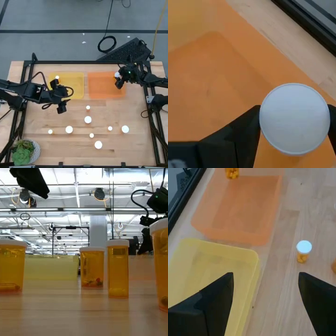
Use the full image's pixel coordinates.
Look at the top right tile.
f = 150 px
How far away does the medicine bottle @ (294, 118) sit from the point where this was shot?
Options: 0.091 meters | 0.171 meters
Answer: 0.091 meters
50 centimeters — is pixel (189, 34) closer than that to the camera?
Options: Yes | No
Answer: Yes
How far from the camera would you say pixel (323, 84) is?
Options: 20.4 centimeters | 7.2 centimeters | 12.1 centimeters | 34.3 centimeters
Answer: 20.4 centimeters
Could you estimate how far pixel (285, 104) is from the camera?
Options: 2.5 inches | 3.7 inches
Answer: 3.7 inches
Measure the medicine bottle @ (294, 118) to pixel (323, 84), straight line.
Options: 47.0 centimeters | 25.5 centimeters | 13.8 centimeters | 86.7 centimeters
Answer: 13.8 centimeters
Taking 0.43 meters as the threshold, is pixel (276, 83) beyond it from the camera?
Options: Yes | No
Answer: No
